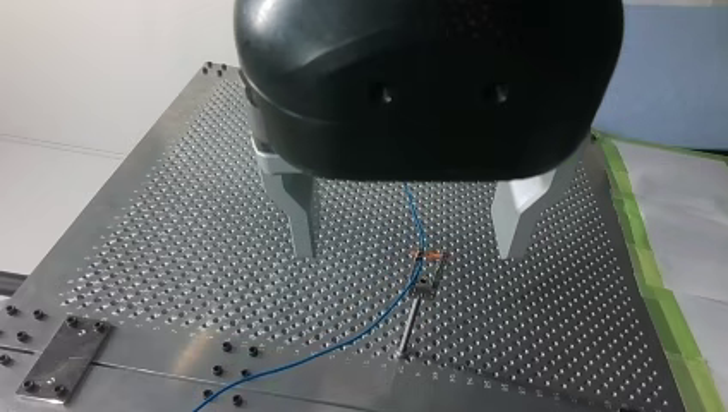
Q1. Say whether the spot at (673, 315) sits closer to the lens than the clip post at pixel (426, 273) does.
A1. no

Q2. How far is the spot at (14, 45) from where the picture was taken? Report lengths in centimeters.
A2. I'd say 164.1 cm.

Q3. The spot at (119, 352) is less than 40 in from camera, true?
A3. yes

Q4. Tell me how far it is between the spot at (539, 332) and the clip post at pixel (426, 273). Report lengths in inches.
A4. It's about 8.7 in.

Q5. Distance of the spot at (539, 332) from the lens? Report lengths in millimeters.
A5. Somewhere near 662 mm.

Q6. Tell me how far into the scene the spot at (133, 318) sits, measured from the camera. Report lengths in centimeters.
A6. Estimated at 59.8 cm.

